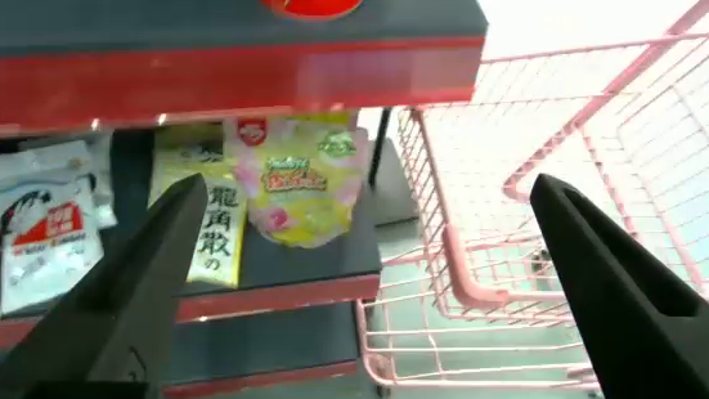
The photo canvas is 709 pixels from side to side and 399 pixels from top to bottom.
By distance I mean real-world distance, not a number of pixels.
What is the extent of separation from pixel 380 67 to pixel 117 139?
1.900 ft

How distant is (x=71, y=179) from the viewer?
0.579 m

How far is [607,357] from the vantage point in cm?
8.9

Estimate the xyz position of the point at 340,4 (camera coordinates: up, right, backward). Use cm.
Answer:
(10.5, -0.8, -22.8)

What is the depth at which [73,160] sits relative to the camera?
0.592m

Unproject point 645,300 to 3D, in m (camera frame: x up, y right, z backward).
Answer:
(-0.019, 0.054, -0.081)

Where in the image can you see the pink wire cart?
[475, 291]

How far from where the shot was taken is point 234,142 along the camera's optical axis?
49.6 centimetres

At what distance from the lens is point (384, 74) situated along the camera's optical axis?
248 mm

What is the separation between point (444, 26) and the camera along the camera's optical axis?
0.800 ft

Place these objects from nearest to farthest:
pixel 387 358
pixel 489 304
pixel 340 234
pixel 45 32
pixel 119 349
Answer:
pixel 119 349 → pixel 45 32 → pixel 489 304 → pixel 340 234 → pixel 387 358

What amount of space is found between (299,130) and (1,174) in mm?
438

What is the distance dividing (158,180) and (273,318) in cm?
45.7

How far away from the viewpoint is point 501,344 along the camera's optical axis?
3.506 ft

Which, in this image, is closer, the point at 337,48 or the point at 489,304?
the point at 337,48

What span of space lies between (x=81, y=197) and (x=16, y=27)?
0.420 meters

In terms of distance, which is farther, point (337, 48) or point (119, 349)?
point (337, 48)

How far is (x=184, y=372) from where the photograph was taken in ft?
2.910
